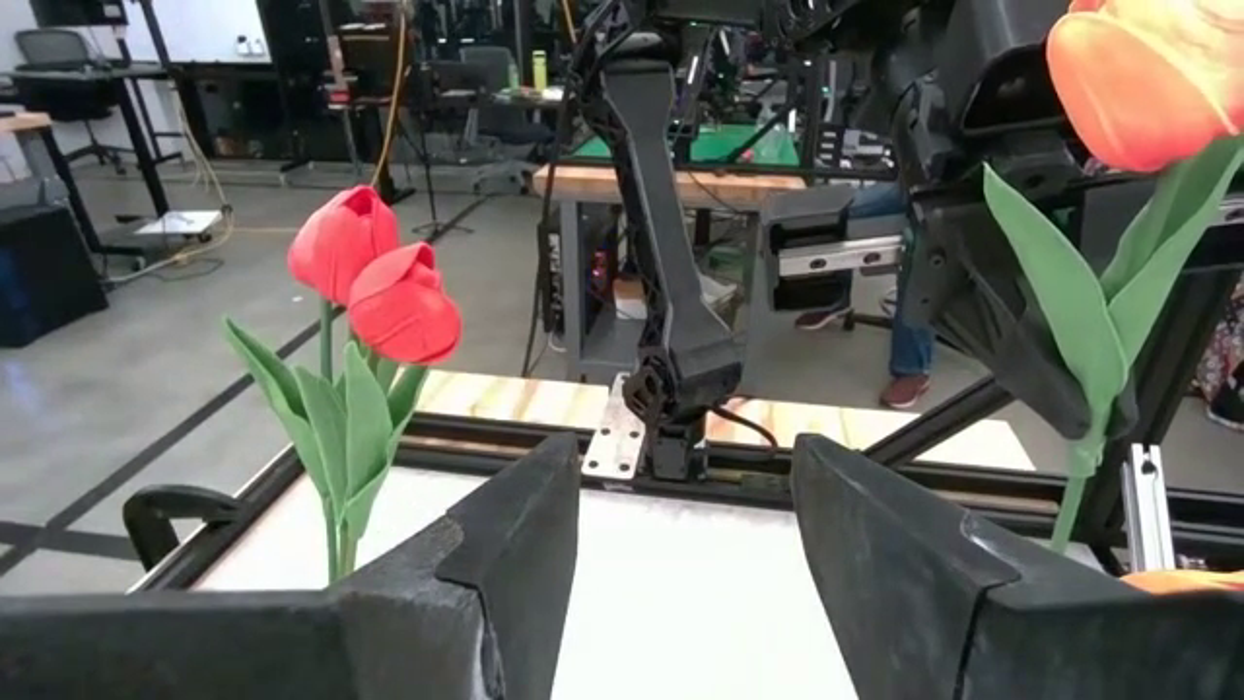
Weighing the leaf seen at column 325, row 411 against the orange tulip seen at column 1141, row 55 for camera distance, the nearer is the orange tulip.
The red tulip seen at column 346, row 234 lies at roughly 23.3 cm from the camera.
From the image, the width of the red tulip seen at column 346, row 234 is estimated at 4.4 cm.
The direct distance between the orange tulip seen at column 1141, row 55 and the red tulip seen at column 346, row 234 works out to 25.6 cm.
